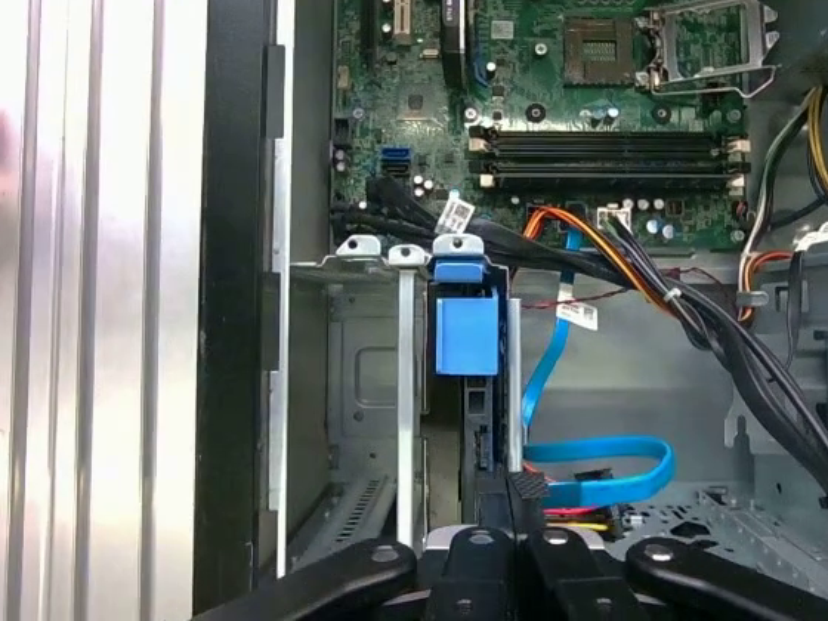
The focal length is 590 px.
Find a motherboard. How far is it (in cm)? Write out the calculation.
Pixel: (510, 59)
Endpoints: (336, 82), (725, 82)
Size in the image = 725 - 336 = 389 px
Physical size ≈ 22.7 cm
Distance = focal length * physical size / size in the image = 590 * 22.7 / 389 = 34.4 cm
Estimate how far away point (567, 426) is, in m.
0.35
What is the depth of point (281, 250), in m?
0.19
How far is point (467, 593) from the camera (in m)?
0.09
